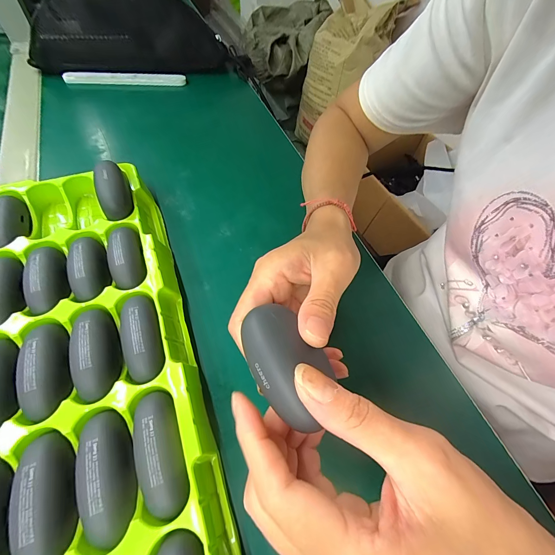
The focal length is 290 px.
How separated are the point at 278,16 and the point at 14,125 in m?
1.312

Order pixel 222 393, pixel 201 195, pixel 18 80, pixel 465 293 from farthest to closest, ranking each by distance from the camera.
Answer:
1. pixel 18 80
2. pixel 201 195
3. pixel 465 293
4. pixel 222 393

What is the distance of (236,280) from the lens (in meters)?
0.269

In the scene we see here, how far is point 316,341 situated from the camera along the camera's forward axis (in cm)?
14.7

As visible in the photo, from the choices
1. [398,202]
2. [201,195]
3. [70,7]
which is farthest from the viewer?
[398,202]

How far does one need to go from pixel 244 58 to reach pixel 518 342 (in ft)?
1.832

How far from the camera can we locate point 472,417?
219mm

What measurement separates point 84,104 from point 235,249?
385 mm

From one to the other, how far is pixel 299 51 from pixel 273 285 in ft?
4.417

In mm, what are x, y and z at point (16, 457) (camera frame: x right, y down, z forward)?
(-149, 103, 166)

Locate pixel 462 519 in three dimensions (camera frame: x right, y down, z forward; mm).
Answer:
(67, 87, 105)

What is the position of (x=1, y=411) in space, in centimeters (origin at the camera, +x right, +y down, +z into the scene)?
(-16.7, 8.1, 17.7)

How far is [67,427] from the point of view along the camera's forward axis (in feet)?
0.567

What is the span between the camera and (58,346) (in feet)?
0.660

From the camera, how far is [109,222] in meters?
0.258

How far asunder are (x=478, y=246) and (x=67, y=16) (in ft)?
1.986

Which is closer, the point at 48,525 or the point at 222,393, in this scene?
the point at 48,525

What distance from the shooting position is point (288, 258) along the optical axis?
7.13 inches

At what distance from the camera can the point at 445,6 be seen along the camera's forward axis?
211 mm

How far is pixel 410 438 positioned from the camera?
0.388 ft

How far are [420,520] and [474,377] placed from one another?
23.7cm

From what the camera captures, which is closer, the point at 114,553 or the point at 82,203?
the point at 114,553

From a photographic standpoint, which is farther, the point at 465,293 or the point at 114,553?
the point at 465,293
